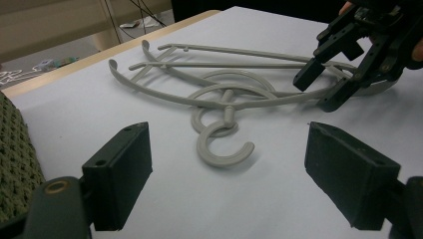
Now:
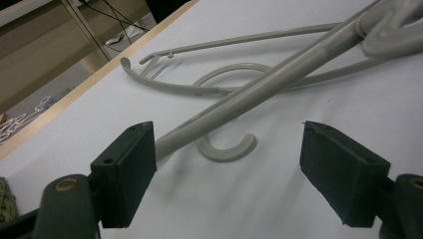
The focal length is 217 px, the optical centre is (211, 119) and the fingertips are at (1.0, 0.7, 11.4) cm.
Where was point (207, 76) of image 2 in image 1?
[212, 72]
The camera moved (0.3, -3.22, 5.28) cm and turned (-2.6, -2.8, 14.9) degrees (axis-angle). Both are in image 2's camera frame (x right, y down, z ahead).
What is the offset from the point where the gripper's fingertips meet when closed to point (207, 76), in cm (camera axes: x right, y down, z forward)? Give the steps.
In image 1: (212, 72)
Lens distortion: small
With the camera's turn undone = (212, 72) rotated by (2.6, 2.8, -14.9) degrees = (209, 62)
Parallax in y = 62 - 76 = -14 px
Pixels from centre = 62 - 119 = -57 px
Depth = (focal length * move down - pixels from centre * move ahead) / parallax = (217 * (-3.22) - (-57) * 5.28) / (-14) = (-698.74 - (-300.96)) / (-14) = -397.78 / (-14) = 28.4 cm
Right of the camera = (x - centre x) * depth / focal length = (207 - 211) * 28.4 / 217 = -0.5 cm
Down from the camera = (y - centre y) * depth / focal length = (76 - 119) * 28.4 / 217 = -5.6 cm
From the fingertips = (right, down, depth) - fingertips = (-0.5, -5.6, 28.4) - (1.0, 0.7, 11.4) = (-1.5, -6.3, 17.0) cm
If I closed now, would that point be between the fingertips? no
